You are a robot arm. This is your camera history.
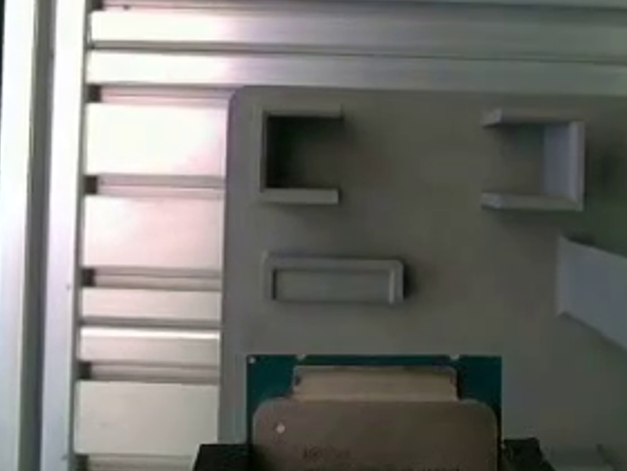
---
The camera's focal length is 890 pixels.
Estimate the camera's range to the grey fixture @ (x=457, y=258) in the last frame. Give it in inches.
15.0 inches
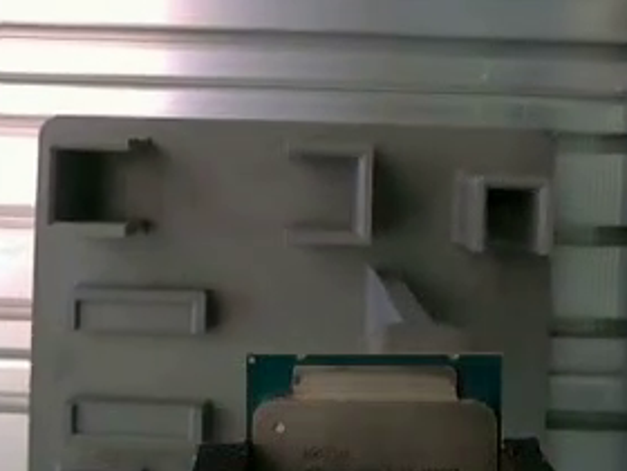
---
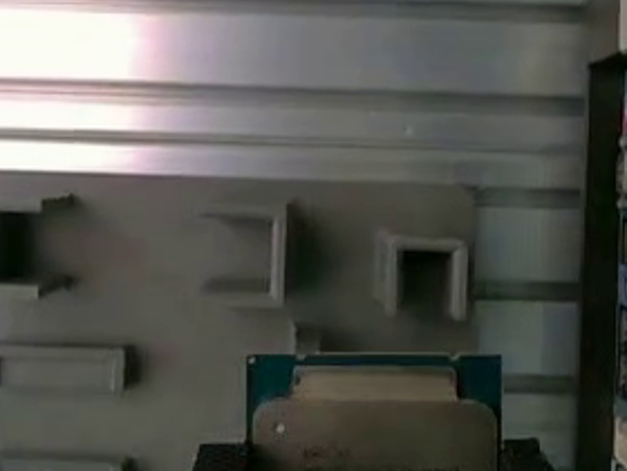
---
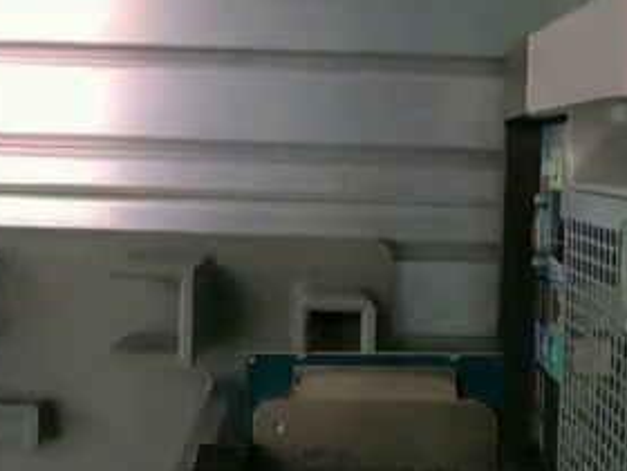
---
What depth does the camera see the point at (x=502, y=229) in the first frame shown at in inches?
14.9 inches
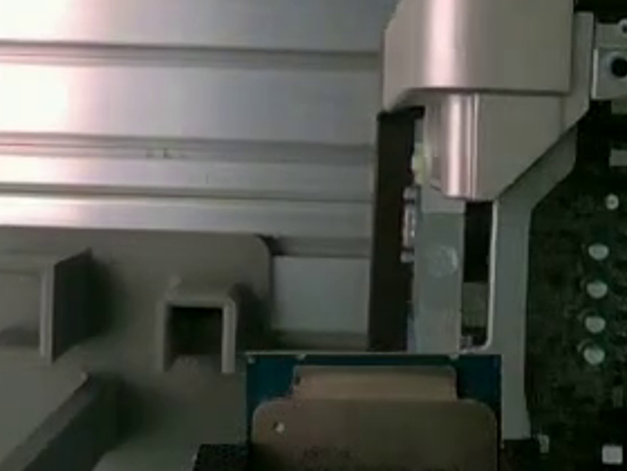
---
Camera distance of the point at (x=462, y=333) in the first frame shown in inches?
15.1 inches
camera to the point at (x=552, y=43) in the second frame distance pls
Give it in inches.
14.9 inches
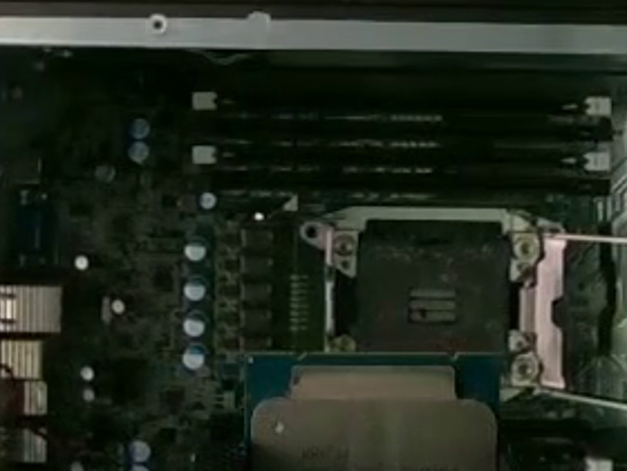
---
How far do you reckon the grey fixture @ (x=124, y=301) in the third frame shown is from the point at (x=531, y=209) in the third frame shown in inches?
7.0 inches
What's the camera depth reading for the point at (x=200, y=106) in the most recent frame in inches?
13.0 inches
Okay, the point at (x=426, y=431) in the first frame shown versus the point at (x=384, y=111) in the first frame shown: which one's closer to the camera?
The point at (x=426, y=431) in the first frame shown
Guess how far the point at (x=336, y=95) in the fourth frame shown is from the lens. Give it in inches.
14.9 inches
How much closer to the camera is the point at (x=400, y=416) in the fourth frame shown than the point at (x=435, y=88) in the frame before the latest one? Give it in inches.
2.2 inches
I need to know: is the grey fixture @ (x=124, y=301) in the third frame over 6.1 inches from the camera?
Yes
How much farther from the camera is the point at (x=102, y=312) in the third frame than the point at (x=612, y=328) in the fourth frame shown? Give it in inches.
4.3 inches
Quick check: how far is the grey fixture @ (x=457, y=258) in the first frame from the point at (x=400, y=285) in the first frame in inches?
1.2 inches
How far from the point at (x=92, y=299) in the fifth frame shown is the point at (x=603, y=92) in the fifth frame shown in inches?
9.6 inches
